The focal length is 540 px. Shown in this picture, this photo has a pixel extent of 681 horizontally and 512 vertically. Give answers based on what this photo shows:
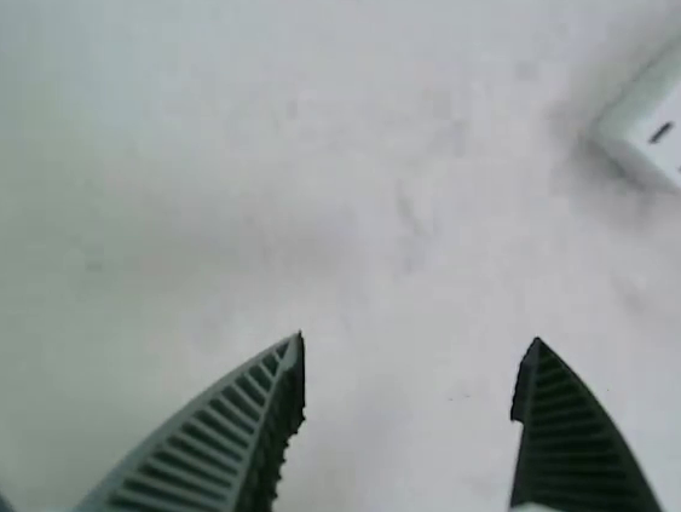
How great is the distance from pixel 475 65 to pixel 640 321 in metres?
0.099

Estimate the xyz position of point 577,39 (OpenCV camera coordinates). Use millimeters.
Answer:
(71, -65, 166)

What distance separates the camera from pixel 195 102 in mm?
182

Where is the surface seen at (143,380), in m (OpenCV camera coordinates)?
(-0.075, 0.047, 0.208)

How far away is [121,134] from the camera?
0.188 m

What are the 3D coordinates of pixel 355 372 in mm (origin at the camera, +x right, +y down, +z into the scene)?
(5, 42, 198)

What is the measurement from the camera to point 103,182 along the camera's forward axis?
19.2 centimetres

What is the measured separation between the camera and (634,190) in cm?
17.3

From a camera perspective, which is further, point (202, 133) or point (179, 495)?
point (202, 133)

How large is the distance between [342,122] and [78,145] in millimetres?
93

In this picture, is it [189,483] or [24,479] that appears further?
[24,479]

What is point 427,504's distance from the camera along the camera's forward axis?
0.677 feet

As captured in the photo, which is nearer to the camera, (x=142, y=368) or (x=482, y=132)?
(x=482, y=132)

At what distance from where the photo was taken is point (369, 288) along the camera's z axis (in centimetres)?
19.0

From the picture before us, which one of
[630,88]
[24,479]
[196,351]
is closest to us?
[630,88]

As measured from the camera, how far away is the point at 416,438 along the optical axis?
0.201 meters

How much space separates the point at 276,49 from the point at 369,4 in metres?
0.032

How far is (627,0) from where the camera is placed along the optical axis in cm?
16.2

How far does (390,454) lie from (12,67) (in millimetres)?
191

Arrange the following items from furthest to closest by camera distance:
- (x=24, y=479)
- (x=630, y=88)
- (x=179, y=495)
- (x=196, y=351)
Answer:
(x=24, y=479)
(x=196, y=351)
(x=630, y=88)
(x=179, y=495)

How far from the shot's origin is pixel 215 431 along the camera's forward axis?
0.095 m

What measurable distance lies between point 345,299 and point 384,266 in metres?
0.018

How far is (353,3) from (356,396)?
13.3cm
